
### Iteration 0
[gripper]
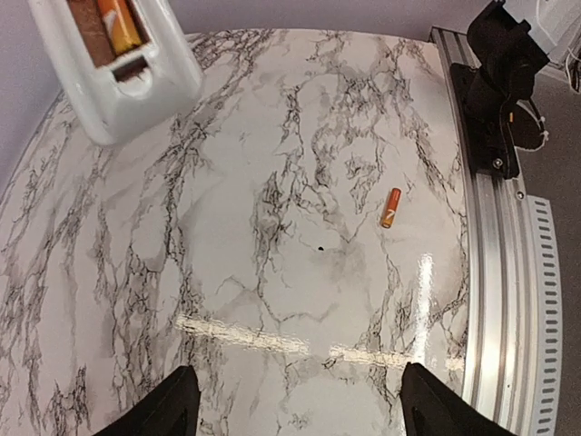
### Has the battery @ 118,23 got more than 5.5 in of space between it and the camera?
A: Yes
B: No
B

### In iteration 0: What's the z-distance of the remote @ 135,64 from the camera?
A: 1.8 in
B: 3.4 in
B


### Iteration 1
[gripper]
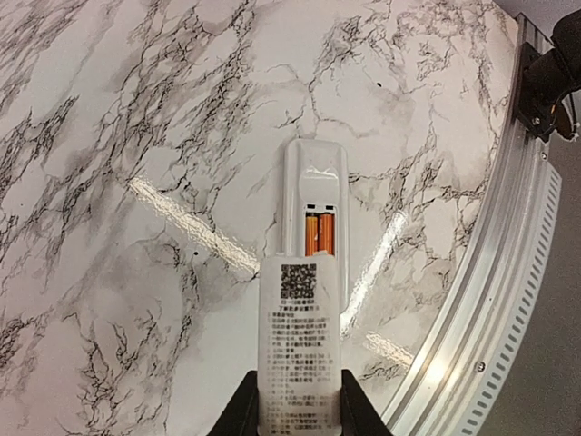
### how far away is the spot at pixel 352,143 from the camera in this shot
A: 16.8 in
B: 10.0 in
B

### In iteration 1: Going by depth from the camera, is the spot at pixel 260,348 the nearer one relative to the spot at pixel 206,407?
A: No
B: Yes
B

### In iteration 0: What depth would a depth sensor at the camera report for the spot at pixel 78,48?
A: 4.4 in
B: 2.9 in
B

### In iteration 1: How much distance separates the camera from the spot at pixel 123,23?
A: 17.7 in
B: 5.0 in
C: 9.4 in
C

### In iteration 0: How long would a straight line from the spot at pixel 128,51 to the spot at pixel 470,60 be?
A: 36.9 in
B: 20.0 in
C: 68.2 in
B

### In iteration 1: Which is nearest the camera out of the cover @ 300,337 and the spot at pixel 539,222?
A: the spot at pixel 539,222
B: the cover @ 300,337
B

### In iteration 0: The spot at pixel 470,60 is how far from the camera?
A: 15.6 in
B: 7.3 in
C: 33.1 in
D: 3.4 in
A

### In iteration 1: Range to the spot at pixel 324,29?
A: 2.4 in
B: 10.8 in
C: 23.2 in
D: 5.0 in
B

